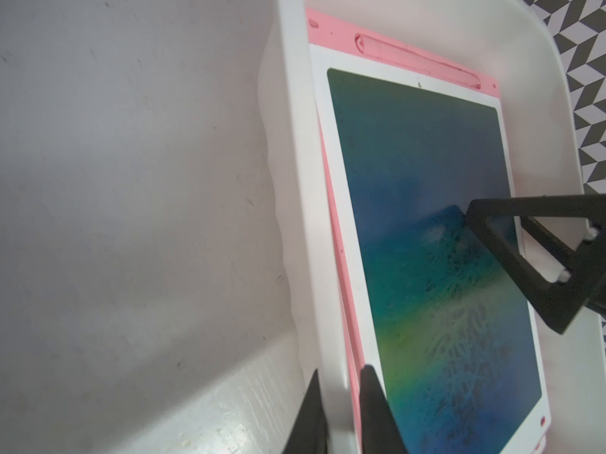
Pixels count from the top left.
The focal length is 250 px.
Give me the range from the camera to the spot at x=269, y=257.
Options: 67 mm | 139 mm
139 mm
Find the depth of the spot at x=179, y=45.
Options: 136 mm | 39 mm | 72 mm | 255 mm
136 mm
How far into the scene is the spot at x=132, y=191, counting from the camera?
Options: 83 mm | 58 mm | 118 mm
118 mm
